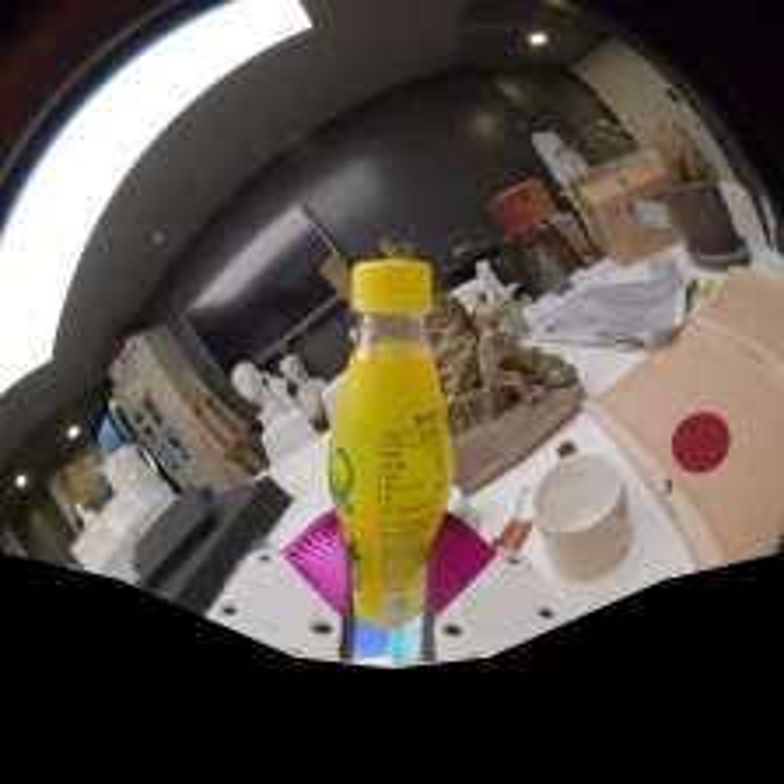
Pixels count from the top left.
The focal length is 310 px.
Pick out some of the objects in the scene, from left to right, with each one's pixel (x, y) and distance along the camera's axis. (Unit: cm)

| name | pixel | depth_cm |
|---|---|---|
| wooden easel | [229, 439] | 244.0 |
| white plaster bust | [246, 379] | 235.7 |
| black television | [271, 288] | 226.4 |
| white plaster bust | [278, 386] | 239.7 |
| white plaster bust | [309, 390] | 238.6 |
| brown rock sculpture | [502, 397] | 48.7 |
| cardboard box | [526, 204] | 163.8 |
| cardboard box | [568, 225] | 150.0 |
| white mug | [579, 509] | 24.2 |

